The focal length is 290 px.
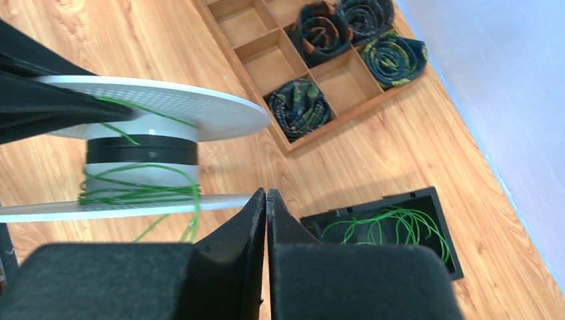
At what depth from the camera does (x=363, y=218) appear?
40.4cm

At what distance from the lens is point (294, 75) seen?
47.2cm

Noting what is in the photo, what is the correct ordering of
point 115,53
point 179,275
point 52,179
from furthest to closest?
point 115,53 > point 52,179 > point 179,275

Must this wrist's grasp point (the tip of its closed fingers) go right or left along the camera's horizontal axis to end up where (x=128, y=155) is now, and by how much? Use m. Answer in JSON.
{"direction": "left", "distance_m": 0.093}

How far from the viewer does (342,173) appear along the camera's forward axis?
0.452 meters

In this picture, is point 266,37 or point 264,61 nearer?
point 266,37

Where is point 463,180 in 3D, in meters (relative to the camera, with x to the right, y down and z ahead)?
(0.304, 0.037, 0.471)

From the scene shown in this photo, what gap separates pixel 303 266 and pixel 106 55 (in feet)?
1.740

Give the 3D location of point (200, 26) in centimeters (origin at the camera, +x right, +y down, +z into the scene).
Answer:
(-13.2, -22.1, 47.7)

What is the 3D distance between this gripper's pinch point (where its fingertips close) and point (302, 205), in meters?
0.294

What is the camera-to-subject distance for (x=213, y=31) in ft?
1.464

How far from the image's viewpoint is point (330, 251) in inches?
1.31

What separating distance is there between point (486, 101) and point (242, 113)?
17.01 inches

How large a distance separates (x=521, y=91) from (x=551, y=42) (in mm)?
70

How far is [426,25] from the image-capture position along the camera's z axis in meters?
0.495

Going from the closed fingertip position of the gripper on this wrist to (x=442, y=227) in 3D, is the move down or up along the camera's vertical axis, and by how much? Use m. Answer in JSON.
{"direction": "down", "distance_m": 0.070}

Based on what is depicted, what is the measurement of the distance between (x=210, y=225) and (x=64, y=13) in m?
0.413

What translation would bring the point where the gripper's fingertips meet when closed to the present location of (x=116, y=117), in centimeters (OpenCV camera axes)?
(-9.1, -4.4, 2.1)

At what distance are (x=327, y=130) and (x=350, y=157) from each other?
2.74 inches

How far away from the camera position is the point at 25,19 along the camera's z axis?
0.448 meters

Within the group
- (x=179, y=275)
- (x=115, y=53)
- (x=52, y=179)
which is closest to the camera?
(x=179, y=275)

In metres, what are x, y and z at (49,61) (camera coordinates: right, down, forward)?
(-0.108, -0.045, 0.133)

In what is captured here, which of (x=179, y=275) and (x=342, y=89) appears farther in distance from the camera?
(x=342, y=89)

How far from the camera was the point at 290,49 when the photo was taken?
1.459ft

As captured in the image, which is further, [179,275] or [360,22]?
[360,22]

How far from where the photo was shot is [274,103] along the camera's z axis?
0.408 metres

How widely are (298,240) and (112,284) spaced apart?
0.058 meters
